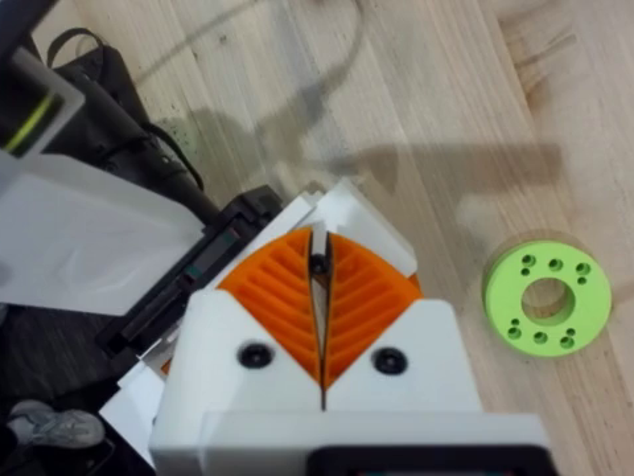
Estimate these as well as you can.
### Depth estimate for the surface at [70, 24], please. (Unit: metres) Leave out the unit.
0.409

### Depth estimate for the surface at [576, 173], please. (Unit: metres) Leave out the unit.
0.369

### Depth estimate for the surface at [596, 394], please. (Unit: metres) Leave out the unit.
0.395

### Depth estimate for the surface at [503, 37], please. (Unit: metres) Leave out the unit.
0.360

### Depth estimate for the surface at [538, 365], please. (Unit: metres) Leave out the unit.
0.397

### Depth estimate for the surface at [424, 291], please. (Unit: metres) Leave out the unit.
0.402

